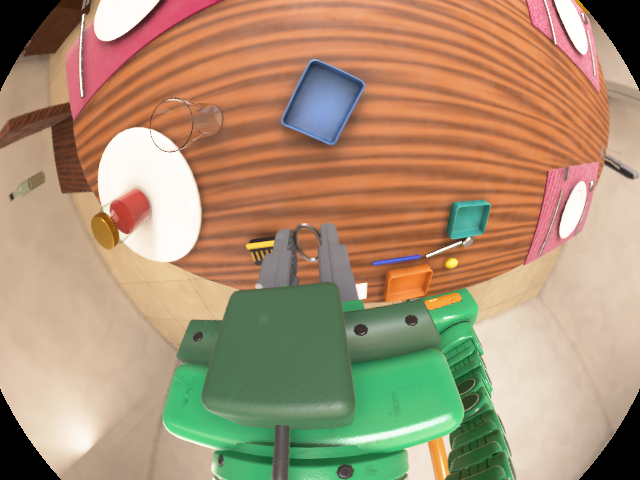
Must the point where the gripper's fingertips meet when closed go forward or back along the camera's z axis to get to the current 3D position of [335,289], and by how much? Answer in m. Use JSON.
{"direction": "back", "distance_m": 0.104}

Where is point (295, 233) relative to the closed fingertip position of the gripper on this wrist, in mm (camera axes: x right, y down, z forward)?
(-9, -6, -9)

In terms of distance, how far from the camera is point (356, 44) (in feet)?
0.920

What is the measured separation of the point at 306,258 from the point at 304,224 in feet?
0.095

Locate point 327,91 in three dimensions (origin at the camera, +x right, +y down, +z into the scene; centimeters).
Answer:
(1.4, -27.9, 33.2)

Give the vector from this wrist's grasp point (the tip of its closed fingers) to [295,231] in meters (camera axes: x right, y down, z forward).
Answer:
(-0.008, -0.008, -0.010)

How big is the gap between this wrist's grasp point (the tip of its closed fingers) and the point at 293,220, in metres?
0.335

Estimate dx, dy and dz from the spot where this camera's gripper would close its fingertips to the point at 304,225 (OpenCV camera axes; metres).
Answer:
(-0.002, -0.012, -0.012)

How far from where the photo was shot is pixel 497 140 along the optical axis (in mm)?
374

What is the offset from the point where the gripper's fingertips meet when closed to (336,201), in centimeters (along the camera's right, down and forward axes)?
(4.5, -8.7, 30.7)

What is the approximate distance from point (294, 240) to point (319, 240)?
1.8 cm

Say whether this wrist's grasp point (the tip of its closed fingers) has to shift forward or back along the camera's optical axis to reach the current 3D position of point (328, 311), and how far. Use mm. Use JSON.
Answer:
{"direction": "back", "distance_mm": 111}

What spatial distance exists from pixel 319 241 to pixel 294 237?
0.72 inches

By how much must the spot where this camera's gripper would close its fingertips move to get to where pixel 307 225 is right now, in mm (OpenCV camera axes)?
(0, -12, -12)

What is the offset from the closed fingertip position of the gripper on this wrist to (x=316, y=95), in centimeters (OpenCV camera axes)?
(0.2, -27.3, 17.8)

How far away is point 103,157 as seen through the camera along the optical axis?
327 millimetres

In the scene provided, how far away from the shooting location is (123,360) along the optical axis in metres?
1.382

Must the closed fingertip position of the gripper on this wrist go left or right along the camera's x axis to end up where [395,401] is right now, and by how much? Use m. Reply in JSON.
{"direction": "right", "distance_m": 0.029}

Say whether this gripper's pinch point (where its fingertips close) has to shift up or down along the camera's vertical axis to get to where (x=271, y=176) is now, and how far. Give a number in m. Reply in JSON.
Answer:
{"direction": "up", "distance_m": 0.135}

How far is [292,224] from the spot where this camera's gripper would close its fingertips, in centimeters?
34.0
